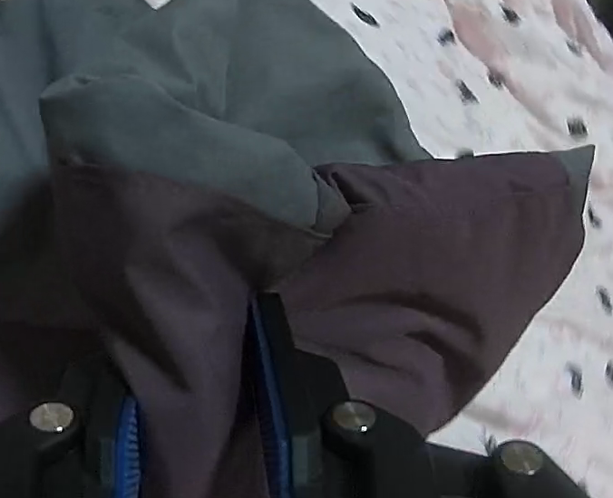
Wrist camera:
> How far into the scene is the point at 480,334, counting from the camera?
approx. 0.159 metres
> The point at 491,409 closer than the point at 94,364?
no
> what depth is the point at 11,401 at
approx. 0.126 metres
> How far away does the point at 411,346 sit from the point where this was shot?
approx. 0.149 metres
> What depth would a depth sensor at the camera report for the point at 75,486?
approx. 0.068 metres
> What's the camera's distance to the point at 544,119?
approx. 0.669 metres
